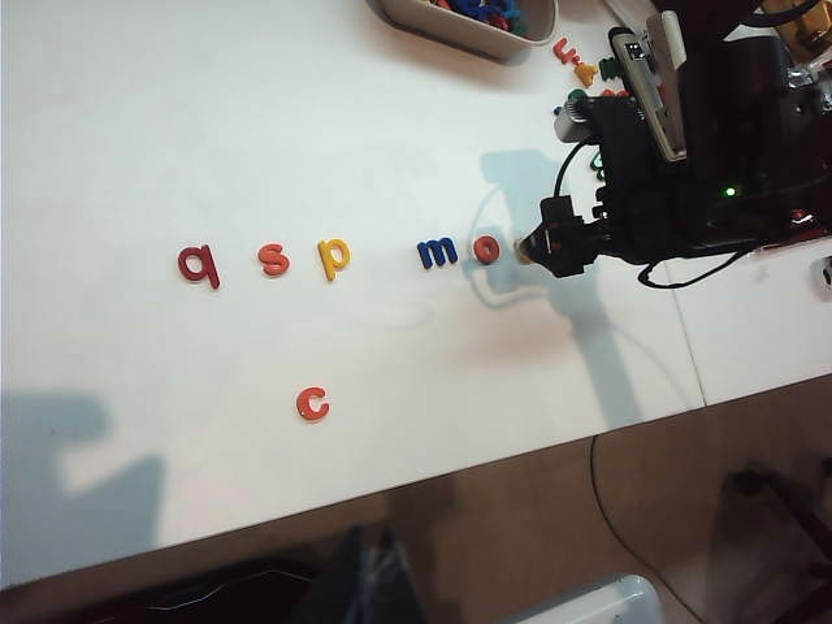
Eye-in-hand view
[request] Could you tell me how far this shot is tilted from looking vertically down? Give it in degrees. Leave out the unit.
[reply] 29
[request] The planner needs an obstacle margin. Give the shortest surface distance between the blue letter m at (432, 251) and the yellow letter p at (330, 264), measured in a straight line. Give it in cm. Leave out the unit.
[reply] 6
